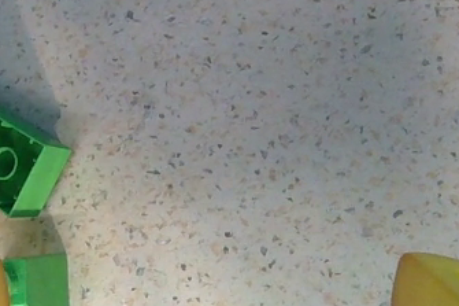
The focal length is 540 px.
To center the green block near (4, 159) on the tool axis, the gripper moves 8cm left and 5cm down.
